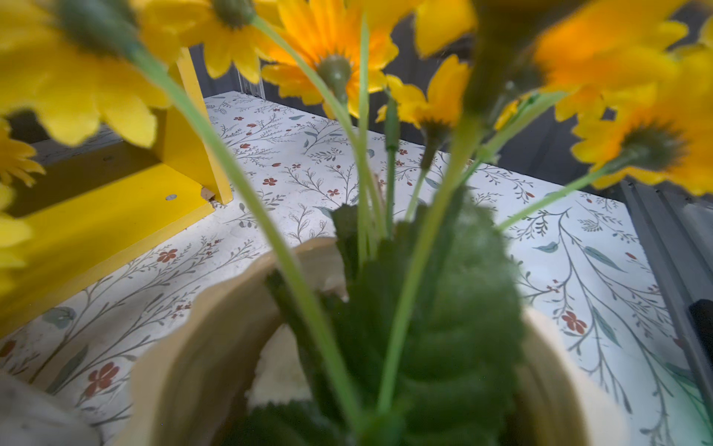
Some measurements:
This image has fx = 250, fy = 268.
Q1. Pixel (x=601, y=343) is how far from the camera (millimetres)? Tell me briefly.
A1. The z-distance from the camera to pixel (x=601, y=343) is 175 millimetres.

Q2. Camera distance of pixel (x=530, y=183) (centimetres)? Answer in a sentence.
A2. From the viewpoint of this photo, pixel (x=530, y=183) is 33 centimetres away.

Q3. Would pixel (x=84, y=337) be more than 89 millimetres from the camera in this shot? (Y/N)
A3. Y

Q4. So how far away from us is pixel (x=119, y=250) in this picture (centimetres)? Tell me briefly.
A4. The range from the camera to pixel (x=119, y=250) is 20 centimetres.

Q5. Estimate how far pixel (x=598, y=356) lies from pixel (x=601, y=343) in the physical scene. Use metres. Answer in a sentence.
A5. The segment joining pixel (x=601, y=343) and pixel (x=598, y=356) has a length of 0.01 metres.

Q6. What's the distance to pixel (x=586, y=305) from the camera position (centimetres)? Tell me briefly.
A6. From the lens, pixel (x=586, y=305) is about 20 centimetres away.

